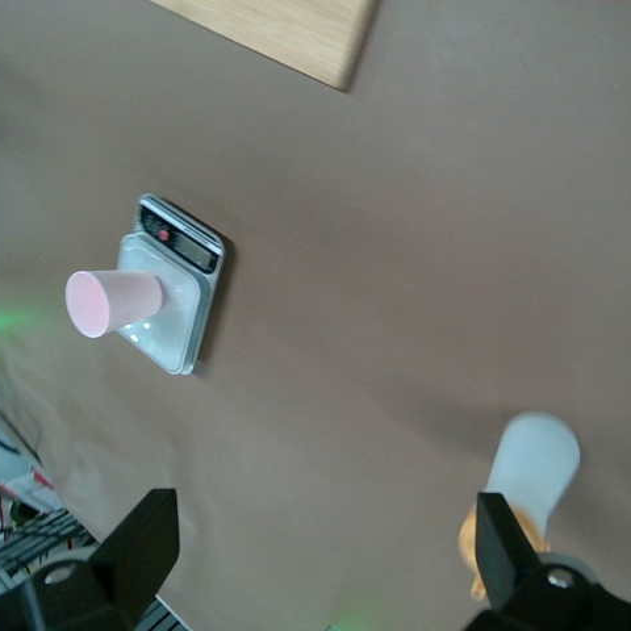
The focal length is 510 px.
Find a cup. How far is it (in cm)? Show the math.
Position in the image: (105, 301)
Edge pixels: (112, 271), (114, 329)
Span in pixels = sqrt((114 - 112)**2 + (329 - 271)**2) = 58 px
Actual span ~ 6.6 cm
Distance from the camera = focal length * actual span / span in pixels = 510 * 6.6 / 58 = 58.0 cm
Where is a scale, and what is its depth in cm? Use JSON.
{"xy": [170, 243], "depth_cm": 62.3}
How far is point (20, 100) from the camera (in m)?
0.73
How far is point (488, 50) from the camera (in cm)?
41.6
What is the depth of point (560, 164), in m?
0.41
